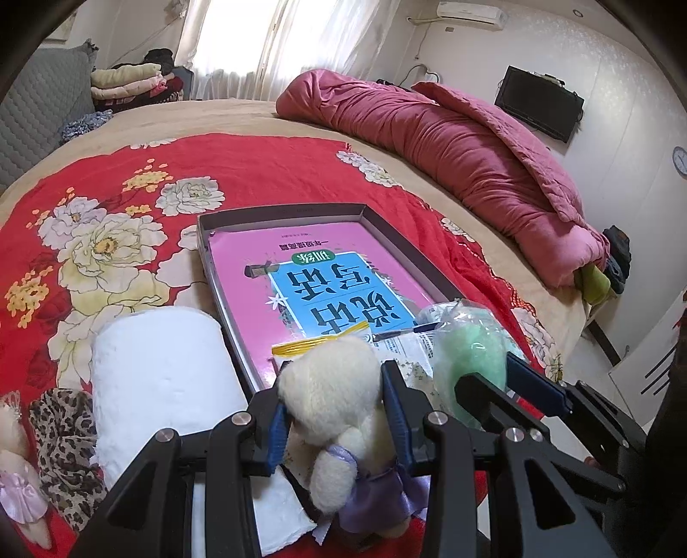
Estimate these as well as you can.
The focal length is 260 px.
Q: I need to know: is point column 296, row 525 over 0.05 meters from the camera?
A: Yes.
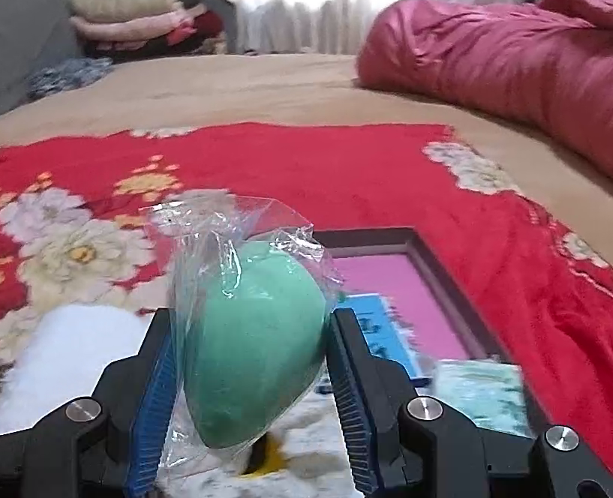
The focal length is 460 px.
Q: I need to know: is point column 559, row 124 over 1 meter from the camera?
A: No.
